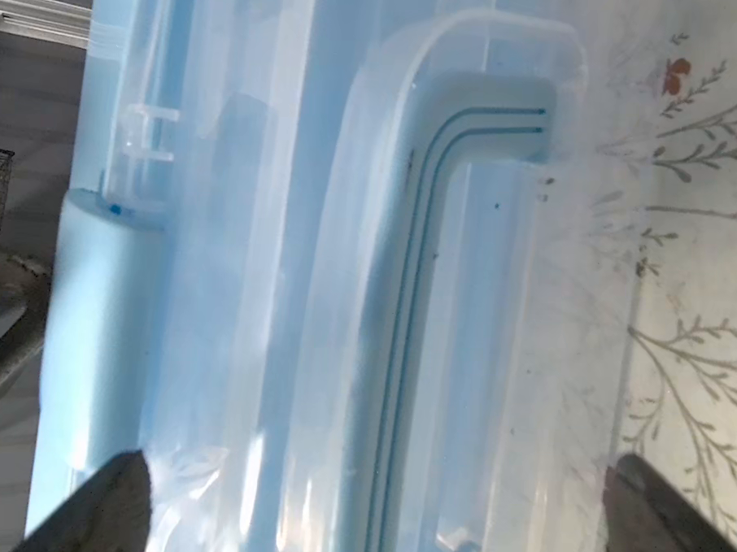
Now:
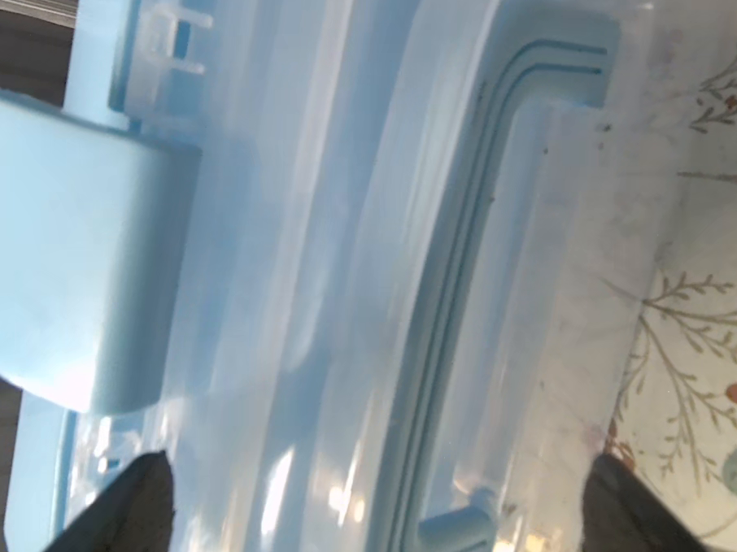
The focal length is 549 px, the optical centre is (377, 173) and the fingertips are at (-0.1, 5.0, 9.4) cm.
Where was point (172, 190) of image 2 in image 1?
[144, 267]
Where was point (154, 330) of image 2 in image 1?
[132, 393]
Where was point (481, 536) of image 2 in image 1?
out of view
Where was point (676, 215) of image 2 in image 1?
[690, 255]
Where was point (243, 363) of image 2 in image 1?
[211, 419]
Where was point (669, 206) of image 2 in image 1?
[683, 246]
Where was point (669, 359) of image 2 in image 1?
[685, 406]
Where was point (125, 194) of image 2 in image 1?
[108, 272]
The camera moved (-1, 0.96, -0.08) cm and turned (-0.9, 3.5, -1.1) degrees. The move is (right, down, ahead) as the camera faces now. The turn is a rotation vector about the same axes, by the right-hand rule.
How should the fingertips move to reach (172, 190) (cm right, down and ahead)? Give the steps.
Match in image 1: (144, 267)
Lens distortion: small, but non-square pixels can throw off triangulation
Estimated depth ≈ 9.6 cm
Right of the camera = (x - centre x) * depth / focal length = (172 - 377) * 9.6 / 549 = -3.6 cm
Down from the camera = (y - centre y) * depth / focal length = (190 - 173) * 9.6 / 549 = 0.3 cm
Offset = (right, down, depth) - fingertips = (-3.6, 0.3, 9.6) - (-0.1, 5.0, 9.4) = (-3.5, -4.7, 0.2) cm
Between the fingers? no
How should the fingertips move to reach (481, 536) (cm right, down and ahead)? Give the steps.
Match in image 1: out of view, so can't triangulate
Estimated depth ≈ 13.1 cm
Right of the camera ≈ 2.5 cm
Down from the camera ≈ 8.1 cm
Offset = (right, down, depth) - fingertips = (2.5, 8.1, 13.1) - (-0.1, 5.0, 9.4) = (2.6, 3.1, 3.7) cm
Between the fingers? no
